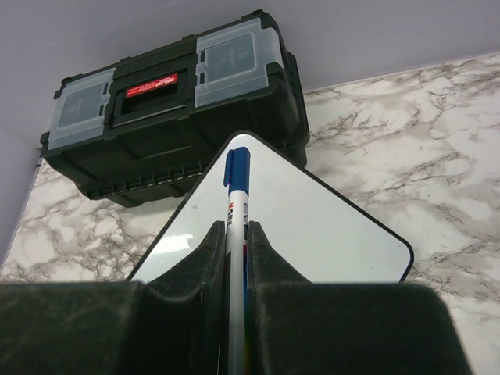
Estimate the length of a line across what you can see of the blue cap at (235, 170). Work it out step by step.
Real size ≈ 1.4 cm
Edges: (225, 170), (249, 171)
Apparent size = √((249 − 225)² + (171 − 170)²) = 24 px
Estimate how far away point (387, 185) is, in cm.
49.7
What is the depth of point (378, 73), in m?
0.592
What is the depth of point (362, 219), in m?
0.380
